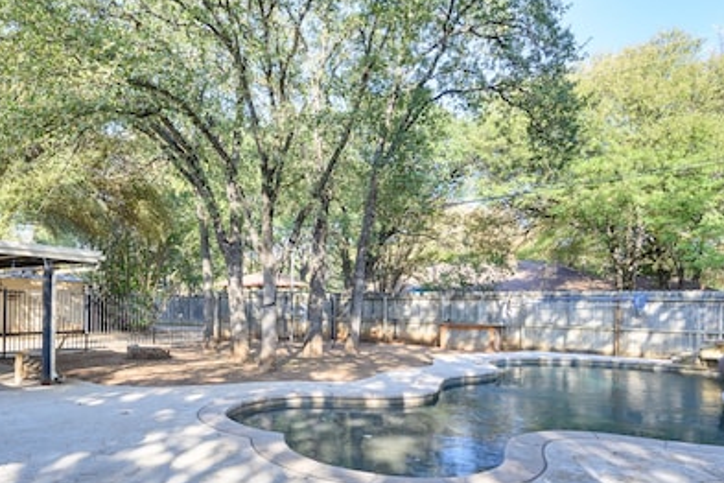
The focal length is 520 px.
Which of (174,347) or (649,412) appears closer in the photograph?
(649,412)

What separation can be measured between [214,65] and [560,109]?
7286mm

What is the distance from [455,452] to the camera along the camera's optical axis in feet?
18.7

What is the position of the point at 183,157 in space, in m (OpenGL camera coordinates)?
(-3.93, 1.80, -11.09)

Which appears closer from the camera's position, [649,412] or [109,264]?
[649,412]

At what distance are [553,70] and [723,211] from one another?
8845mm

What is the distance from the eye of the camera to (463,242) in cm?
1953

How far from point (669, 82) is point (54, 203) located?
20083mm

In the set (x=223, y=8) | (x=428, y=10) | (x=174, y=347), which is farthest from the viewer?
(x=174, y=347)

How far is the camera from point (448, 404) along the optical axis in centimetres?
834

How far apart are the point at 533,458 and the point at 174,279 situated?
26.1 meters

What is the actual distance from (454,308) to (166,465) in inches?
543

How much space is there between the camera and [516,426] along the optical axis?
7007 millimetres

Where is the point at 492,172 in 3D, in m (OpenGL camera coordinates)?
(4.59, 2.39, -20.21)

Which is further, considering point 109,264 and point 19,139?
point 109,264

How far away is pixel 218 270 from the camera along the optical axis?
28.7 meters

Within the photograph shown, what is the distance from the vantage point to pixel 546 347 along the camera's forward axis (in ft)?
52.8

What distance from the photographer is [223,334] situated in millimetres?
17204

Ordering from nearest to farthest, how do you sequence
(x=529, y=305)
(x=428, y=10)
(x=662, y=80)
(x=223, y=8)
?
(x=223, y=8), (x=428, y=10), (x=529, y=305), (x=662, y=80)

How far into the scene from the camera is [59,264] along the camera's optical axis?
8.57 meters

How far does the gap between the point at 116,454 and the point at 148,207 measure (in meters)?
12.5

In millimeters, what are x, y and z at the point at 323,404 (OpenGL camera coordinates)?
(-604, -2472, -7582)

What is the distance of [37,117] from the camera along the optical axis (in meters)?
7.79
